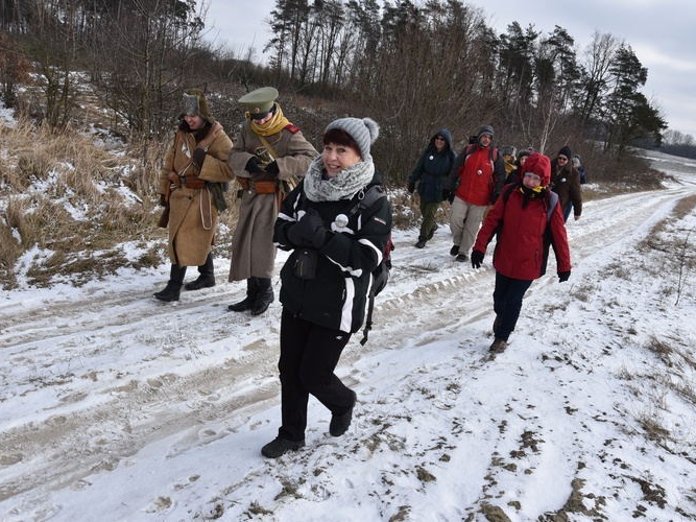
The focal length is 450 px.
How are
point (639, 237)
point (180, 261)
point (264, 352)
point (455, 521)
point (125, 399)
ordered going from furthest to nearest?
point (639, 237), point (180, 261), point (264, 352), point (125, 399), point (455, 521)

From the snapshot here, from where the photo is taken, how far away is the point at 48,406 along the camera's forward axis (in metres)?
2.84

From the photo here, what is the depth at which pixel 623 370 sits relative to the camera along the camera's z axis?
12.7 ft

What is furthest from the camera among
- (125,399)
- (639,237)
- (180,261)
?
(639,237)

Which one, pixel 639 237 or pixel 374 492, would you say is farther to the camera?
pixel 639 237

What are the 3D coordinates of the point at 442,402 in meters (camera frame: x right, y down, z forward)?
(0.68, 1.02, 3.27)

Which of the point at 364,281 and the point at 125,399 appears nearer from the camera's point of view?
the point at 364,281

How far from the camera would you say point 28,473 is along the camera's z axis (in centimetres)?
235

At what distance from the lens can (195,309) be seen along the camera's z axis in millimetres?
4487

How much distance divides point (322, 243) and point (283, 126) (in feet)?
7.57

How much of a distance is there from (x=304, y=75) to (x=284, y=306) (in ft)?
107

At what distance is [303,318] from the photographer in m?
2.45

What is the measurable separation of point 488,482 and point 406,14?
621 inches

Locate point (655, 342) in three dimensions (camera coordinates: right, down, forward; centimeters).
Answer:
(302, 80, 446)

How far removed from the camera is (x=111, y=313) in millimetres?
4251

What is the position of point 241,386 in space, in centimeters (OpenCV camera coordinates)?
(-78, 92, 331)

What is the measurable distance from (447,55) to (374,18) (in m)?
26.8

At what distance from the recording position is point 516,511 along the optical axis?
227 centimetres

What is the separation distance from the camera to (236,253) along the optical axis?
4.40 metres

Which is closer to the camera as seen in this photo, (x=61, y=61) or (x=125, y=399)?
(x=125, y=399)

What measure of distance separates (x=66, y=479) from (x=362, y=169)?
2.21 metres

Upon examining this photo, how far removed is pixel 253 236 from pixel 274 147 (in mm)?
857

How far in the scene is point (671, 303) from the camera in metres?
6.04
